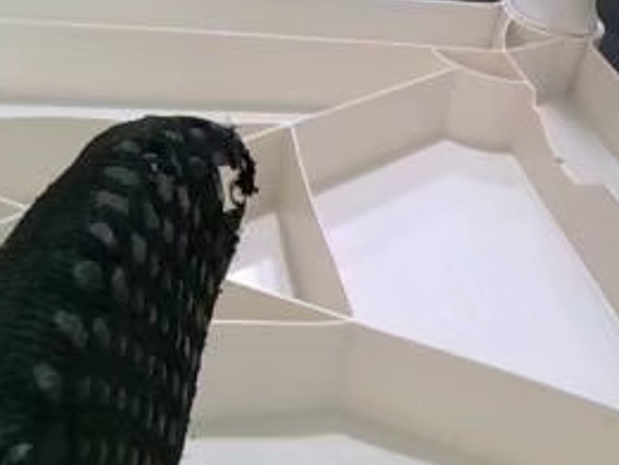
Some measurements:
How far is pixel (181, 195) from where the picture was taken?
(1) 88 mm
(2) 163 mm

(1) 88 mm

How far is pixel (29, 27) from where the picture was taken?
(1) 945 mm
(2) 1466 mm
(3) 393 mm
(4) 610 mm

(3) 393 mm

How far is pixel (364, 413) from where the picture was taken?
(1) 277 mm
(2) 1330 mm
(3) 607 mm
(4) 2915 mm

(1) 277 mm

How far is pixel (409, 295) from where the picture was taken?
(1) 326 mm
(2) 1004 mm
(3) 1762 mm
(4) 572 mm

(1) 326 mm

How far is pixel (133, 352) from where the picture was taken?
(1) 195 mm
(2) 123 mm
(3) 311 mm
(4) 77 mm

(4) 77 mm

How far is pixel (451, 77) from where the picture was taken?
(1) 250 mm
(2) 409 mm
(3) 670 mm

(2) 409 mm

